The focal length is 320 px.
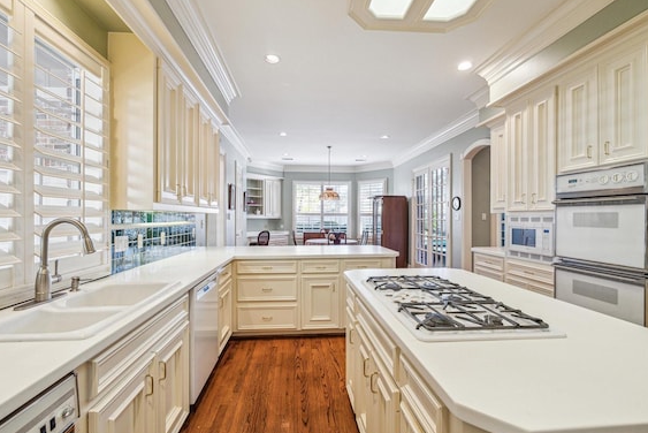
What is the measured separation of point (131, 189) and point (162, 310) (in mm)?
832

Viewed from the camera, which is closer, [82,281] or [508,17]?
[82,281]

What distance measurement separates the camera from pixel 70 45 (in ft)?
5.28

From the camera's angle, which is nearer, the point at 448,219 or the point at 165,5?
the point at 165,5

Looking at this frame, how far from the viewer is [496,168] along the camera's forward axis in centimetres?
346

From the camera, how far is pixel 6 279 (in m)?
1.27

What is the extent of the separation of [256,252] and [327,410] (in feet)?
5.75

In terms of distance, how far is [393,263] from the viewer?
3.44 meters

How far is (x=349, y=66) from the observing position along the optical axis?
3109mm

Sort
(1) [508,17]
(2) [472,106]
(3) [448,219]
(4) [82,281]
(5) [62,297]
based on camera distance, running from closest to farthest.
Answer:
(5) [62,297], (4) [82,281], (1) [508,17], (2) [472,106], (3) [448,219]

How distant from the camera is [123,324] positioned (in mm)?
1143

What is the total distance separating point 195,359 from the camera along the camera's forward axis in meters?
2.02

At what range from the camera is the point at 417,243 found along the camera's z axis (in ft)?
23.2

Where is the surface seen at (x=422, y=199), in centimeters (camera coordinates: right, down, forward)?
(205, -35, 672)

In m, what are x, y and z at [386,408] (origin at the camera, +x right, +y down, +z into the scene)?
(0.23, 0.71, 1.20)

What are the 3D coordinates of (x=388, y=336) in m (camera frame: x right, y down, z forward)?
(0.24, 0.45, 1.19)

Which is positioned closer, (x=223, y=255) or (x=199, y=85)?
(x=199, y=85)

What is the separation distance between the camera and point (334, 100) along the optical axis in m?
4.05

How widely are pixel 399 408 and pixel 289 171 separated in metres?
8.29

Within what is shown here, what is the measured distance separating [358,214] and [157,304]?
794 centimetres

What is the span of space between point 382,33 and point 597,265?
2265mm

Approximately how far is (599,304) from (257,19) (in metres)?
3.08

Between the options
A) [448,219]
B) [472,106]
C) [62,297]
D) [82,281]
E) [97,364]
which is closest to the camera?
[97,364]
